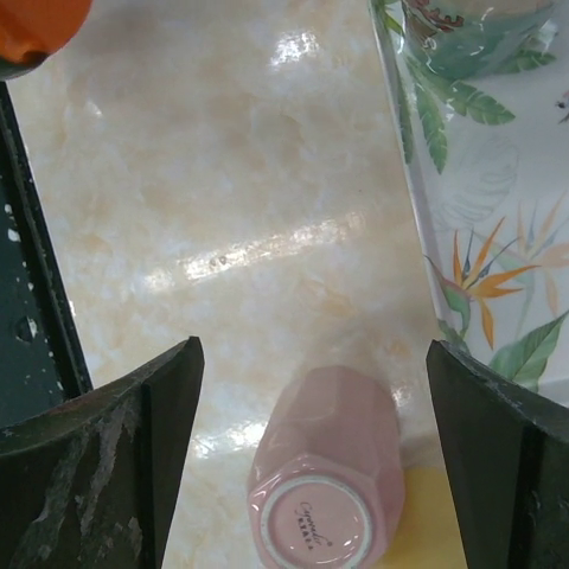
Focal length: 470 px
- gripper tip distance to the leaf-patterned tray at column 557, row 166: 21 centimeters
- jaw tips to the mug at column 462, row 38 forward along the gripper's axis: 15 centimeters
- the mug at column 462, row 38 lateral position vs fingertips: 7 centimeters to the right
